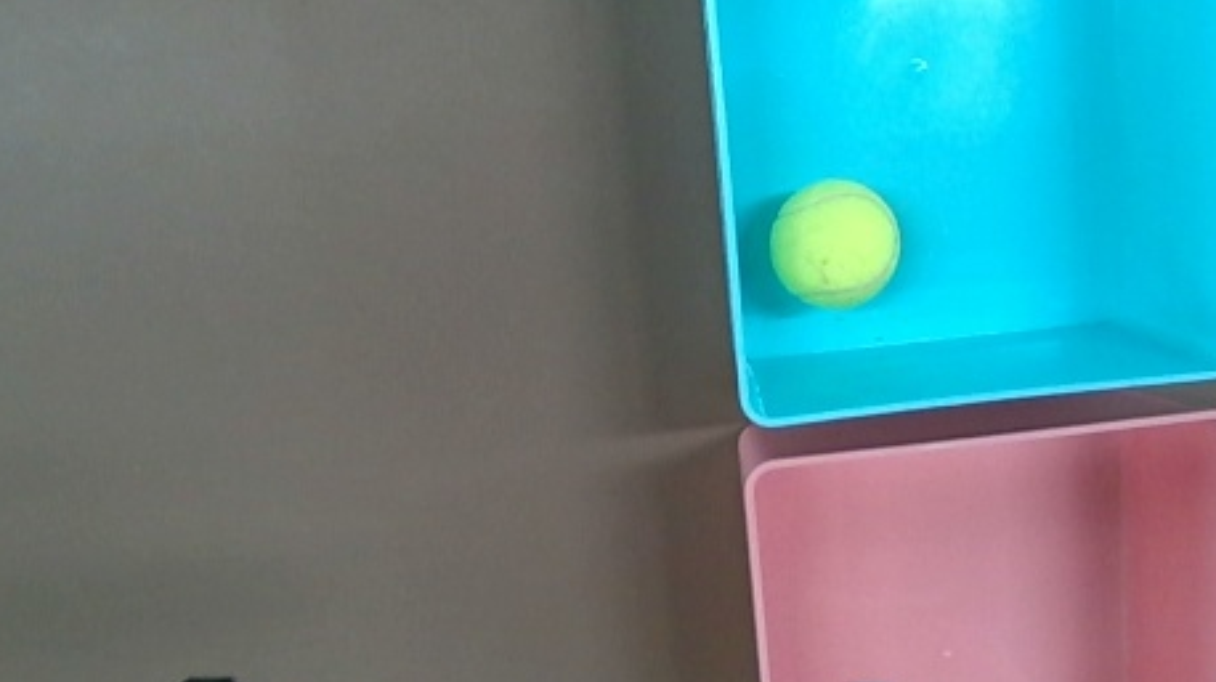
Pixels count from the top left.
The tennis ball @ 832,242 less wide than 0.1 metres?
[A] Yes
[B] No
A
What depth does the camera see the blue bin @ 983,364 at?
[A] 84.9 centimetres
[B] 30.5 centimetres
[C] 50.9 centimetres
C
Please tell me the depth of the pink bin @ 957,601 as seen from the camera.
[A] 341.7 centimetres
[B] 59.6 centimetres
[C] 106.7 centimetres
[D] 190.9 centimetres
B
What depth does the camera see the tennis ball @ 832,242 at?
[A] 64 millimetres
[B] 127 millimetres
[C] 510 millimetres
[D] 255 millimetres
C
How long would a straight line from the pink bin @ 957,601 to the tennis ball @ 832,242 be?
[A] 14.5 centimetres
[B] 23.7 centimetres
B
